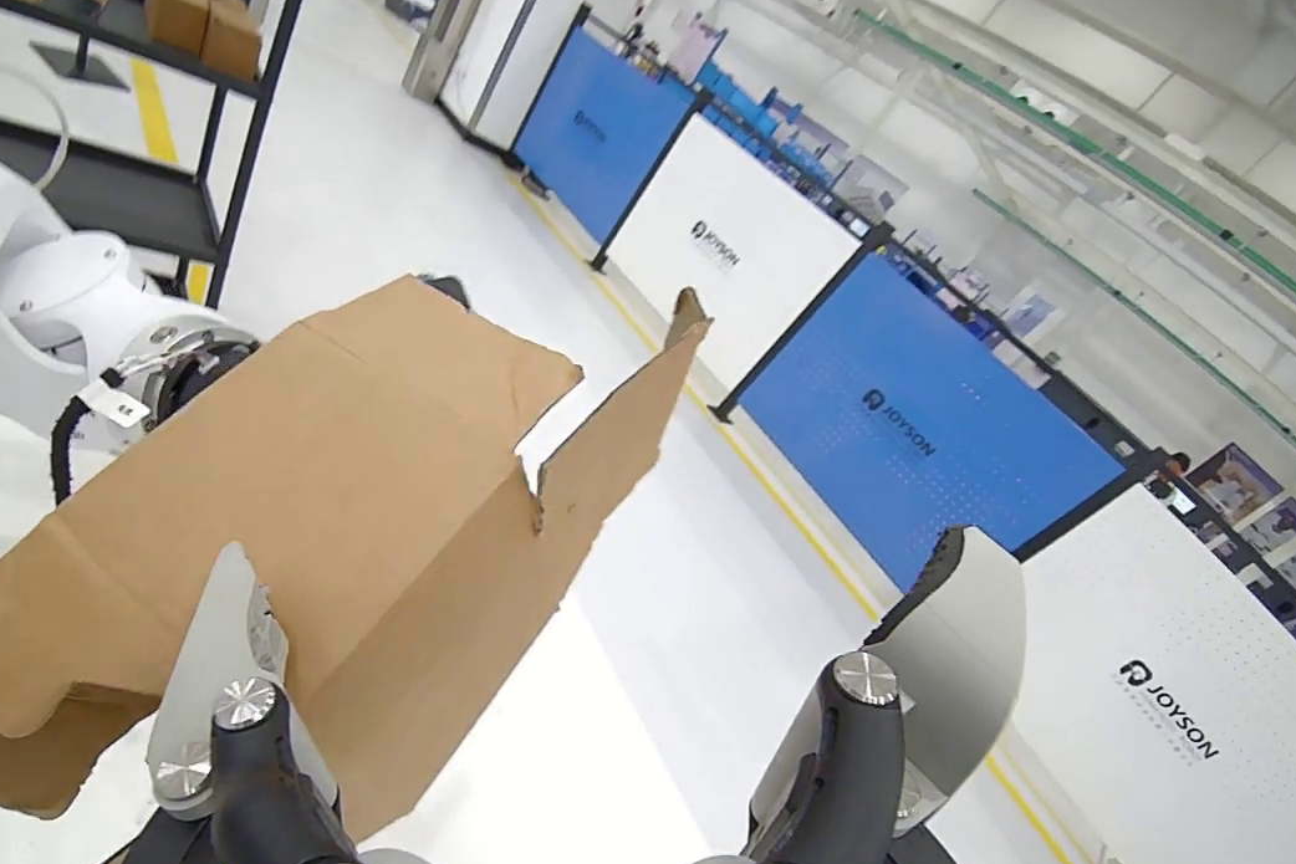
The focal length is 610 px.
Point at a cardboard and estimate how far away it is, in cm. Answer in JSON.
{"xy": [360, 461], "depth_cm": 15.2}
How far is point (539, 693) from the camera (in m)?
0.472
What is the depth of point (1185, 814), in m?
1.944
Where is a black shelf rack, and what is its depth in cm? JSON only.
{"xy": [161, 206], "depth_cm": 122.2}
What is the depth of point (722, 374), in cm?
299.8
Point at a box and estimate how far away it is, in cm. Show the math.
Location: (177, 1)
Edge pixels: (145, 2), (207, 17)
Apparent size = sqrt((207 - 145)**2 + (17 - 2)**2) = 64 px
Real size ~ 10.6 cm
Distance = focal length * real size / apparent size = 610 * 10.6 / 64 = 101.0 cm
